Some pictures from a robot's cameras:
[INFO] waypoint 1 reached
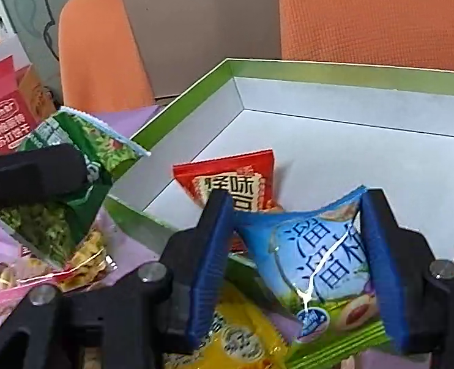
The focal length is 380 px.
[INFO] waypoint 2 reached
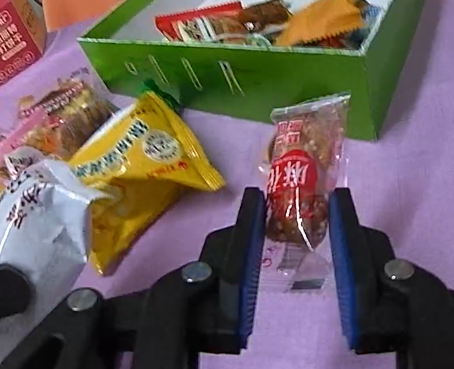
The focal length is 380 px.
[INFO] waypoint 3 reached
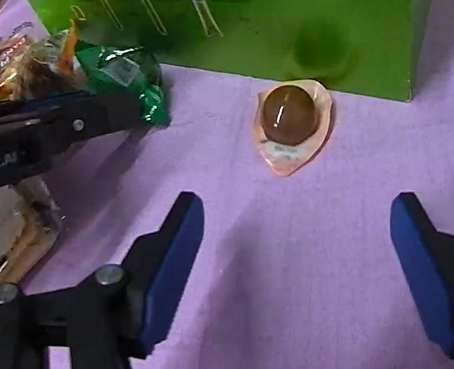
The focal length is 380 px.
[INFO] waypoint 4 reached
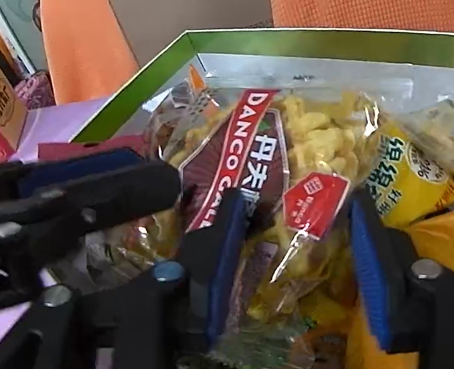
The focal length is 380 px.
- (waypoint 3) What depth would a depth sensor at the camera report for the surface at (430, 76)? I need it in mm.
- Roughly 150 millimetres from the viewpoint.
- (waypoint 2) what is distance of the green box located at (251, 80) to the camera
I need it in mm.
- About 231 millimetres from the camera.
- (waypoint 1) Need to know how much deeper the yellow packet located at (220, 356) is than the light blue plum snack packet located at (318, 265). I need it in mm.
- Around 81 millimetres deeper.
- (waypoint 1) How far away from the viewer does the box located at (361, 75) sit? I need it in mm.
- Roughly 306 millimetres.
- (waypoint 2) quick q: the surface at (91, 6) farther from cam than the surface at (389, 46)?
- Yes.
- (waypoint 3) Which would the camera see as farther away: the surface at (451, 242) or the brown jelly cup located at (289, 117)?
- My answer is the brown jelly cup located at (289, 117).
